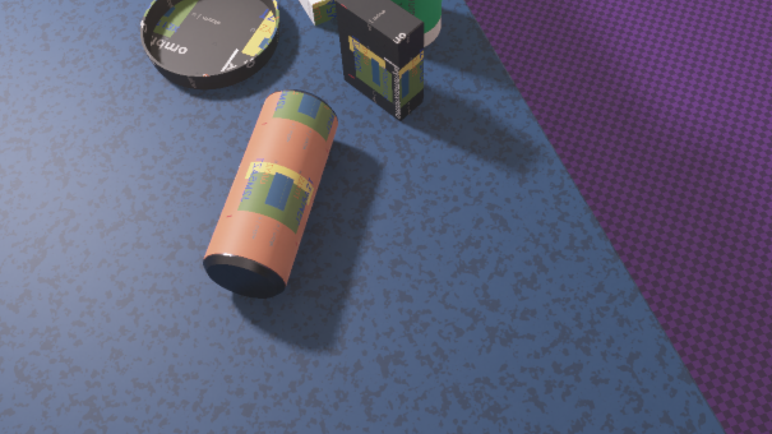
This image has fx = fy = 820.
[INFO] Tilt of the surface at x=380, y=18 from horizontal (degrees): 0°
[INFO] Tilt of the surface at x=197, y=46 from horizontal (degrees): 0°
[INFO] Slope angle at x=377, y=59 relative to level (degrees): 90°
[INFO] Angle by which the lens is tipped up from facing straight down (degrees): 29°
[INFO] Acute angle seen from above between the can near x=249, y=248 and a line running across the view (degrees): 77°
